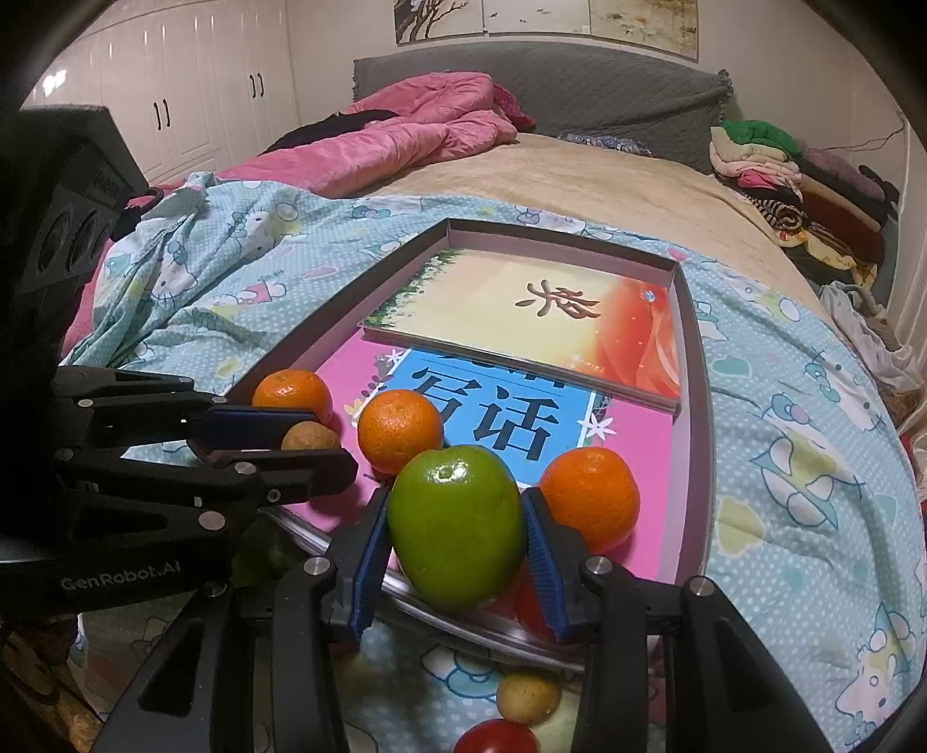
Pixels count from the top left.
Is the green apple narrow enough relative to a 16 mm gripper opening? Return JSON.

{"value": false}

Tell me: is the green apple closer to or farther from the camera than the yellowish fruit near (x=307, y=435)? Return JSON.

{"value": "closer"}

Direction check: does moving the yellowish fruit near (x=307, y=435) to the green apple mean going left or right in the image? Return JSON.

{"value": "right"}

